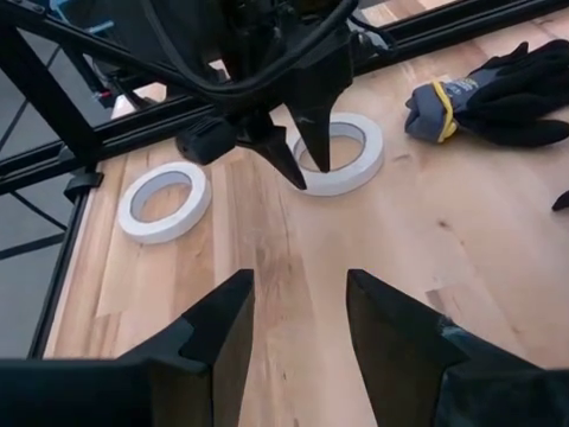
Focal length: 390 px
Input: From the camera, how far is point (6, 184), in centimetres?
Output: 56.7cm
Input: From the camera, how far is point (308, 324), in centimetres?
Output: 31.8cm
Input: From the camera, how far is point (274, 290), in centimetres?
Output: 34.6cm
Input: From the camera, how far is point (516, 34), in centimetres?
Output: 48.7cm
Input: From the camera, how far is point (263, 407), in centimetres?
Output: 28.4cm
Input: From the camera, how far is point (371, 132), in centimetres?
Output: 41.9cm
